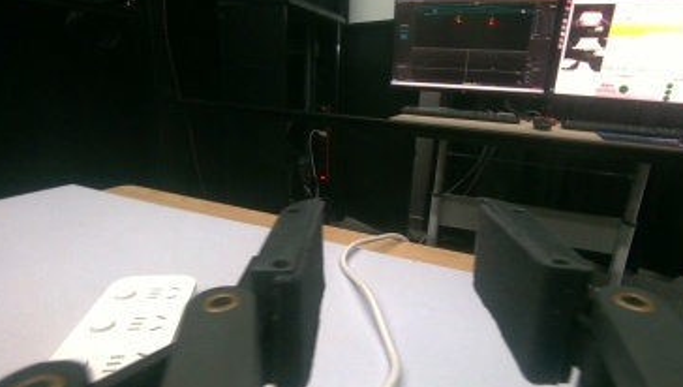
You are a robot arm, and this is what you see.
> Does the point at [201, 256] lie beyond 0.8 m of the camera? (Y/N)
N
> Roughly how much farther back than the strip at pixel [130, 322] is the point at [77, 134]? Measure in m.
It's 1.07 m farther away.
> Is the distance from the camera to the point at [134, 258] greater than the distance to the point at [173, 141]? (Y/N)
N
